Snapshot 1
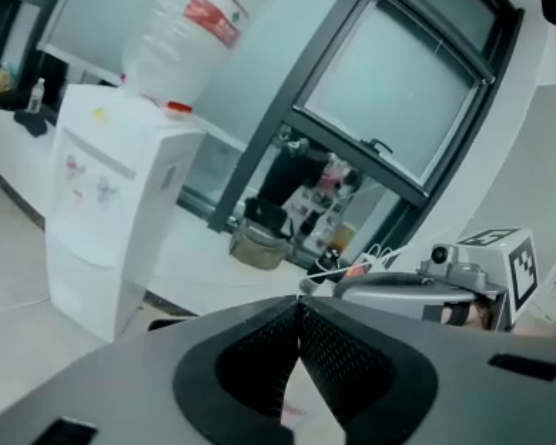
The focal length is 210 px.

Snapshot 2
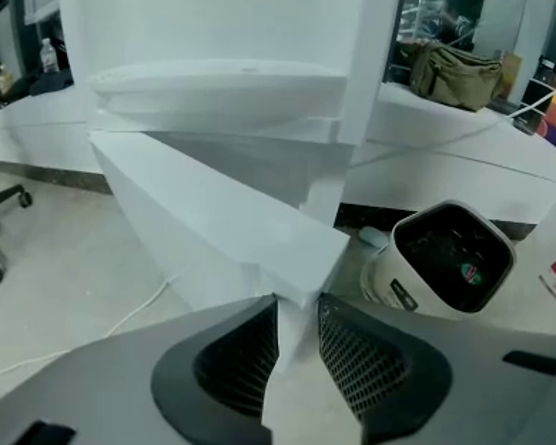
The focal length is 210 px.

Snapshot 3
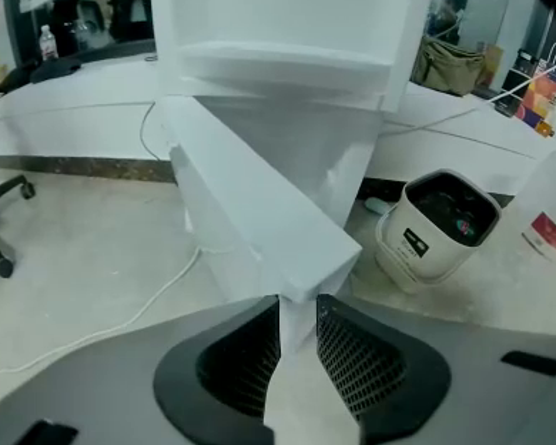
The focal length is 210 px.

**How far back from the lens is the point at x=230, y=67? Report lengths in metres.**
Estimated at 0.185 m.

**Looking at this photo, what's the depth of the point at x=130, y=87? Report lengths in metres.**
It's roughly 0.467 m from the lens.

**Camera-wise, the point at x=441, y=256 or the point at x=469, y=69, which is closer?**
The point at x=441, y=256, I think.

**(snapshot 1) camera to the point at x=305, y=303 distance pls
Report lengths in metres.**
Roughly 0.109 m from the viewpoint.

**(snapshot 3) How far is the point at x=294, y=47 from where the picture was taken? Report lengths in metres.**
I'd say 0.184 m.

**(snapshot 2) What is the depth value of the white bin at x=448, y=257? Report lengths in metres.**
Close to 0.381 m.

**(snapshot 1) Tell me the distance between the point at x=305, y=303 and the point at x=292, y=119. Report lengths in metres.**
It's about 0.892 m.

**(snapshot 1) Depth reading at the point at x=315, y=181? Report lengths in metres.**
The depth is 1.170 m.

